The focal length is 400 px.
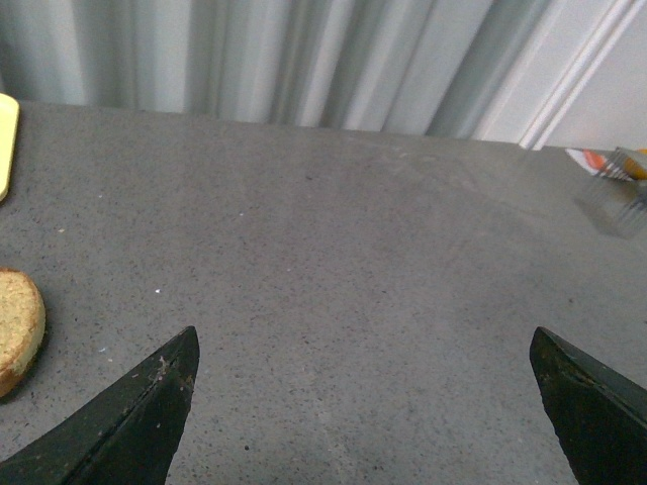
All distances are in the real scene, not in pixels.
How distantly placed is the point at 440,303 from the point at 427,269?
0.06 meters

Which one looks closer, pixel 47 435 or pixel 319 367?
pixel 47 435

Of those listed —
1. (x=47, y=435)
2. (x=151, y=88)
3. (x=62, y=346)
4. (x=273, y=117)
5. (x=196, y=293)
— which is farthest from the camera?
(x=273, y=117)

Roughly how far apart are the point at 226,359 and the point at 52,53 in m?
0.48

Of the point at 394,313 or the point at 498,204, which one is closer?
the point at 394,313

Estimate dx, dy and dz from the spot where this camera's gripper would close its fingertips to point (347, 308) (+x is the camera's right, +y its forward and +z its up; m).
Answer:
(0.016, 0.307, -0.039)

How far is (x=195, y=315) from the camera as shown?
35.2 cm

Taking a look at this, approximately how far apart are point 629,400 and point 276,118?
2.204 feet

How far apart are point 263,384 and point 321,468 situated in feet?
0.25

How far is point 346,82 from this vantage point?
67.7cm

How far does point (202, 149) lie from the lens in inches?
21.91

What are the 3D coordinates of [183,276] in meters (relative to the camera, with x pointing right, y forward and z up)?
(-0.133, 0.380, -0.027)

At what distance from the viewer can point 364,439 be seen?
311mm

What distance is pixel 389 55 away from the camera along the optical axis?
64.7cm

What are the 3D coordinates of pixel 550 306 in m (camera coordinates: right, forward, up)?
(0.284, 0.502, -0.074)

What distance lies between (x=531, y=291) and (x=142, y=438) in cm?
53.7

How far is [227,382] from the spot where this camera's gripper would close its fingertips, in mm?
245

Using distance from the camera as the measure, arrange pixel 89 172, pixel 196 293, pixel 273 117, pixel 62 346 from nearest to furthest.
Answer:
pixel 62 346, pixel 196 293, pixel 89 172, pixel 273 117

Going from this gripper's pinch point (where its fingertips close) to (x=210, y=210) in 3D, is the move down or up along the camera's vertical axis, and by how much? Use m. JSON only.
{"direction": "up", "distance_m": 0.065}

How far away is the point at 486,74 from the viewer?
71.7 cm

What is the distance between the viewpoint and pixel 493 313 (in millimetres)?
463

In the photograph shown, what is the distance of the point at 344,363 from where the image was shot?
358 mm

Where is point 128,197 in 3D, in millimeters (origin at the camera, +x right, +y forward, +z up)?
(-214, 440, 55)

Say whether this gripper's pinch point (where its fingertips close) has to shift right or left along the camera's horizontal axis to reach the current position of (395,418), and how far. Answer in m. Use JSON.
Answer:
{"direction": "right", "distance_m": 0.051}

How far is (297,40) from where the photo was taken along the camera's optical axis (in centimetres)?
61.1

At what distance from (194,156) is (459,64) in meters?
0.48

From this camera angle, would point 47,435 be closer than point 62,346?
Yes
